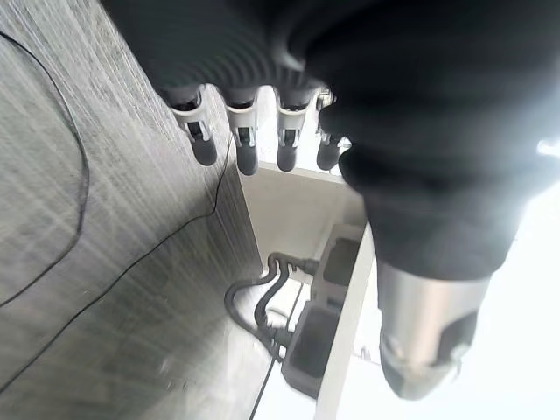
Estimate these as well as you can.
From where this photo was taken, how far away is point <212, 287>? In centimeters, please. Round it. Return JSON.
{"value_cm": 124}
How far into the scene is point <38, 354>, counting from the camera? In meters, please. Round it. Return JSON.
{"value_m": 0.60}
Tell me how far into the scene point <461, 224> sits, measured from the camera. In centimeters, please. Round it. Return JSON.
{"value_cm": 6}
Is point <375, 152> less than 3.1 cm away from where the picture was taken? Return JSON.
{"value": false}
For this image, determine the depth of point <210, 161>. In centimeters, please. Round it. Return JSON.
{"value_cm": 19}
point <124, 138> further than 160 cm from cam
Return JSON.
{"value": false}
